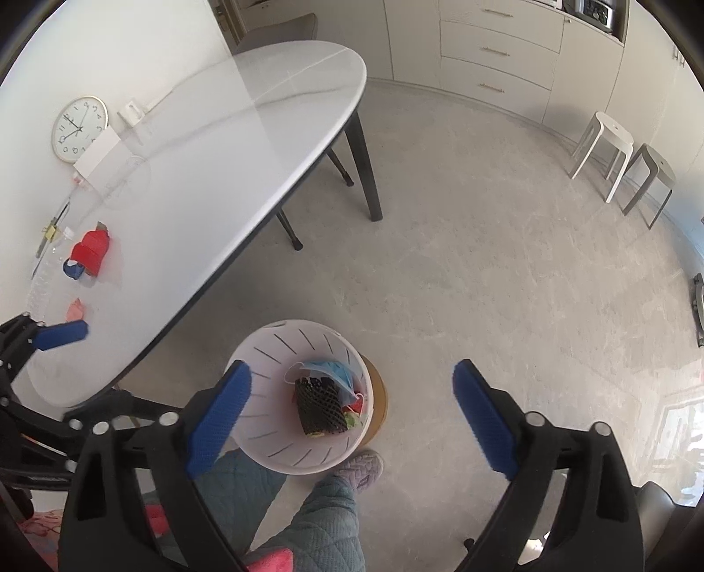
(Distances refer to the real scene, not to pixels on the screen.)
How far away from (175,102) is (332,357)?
867 millimetres

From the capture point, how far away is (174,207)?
0.924 ft

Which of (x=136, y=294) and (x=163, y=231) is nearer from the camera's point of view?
(x=136, y=294)

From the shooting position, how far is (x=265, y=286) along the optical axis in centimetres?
108.3

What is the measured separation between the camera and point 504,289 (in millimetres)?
920

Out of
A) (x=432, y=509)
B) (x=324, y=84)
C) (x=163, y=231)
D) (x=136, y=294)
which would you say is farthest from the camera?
(x=432, y=509)

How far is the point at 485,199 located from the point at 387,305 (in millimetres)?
701

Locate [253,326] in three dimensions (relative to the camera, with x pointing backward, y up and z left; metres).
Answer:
(-1.019, -0.143, 0.385)

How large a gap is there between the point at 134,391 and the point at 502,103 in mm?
2805

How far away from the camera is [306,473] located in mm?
321

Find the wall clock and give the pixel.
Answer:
(79, 129)

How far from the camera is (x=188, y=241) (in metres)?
0.25

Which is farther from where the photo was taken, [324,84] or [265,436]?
[265,436]

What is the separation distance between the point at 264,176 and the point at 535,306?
1023 mm

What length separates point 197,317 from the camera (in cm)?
107.4

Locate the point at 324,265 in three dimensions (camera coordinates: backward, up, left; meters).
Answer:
(-1.080, 0.098, 0.106)

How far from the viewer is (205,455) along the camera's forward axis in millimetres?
64

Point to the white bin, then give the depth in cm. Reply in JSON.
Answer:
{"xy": [259, 445], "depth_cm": 39.1}

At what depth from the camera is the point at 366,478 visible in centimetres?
72.8
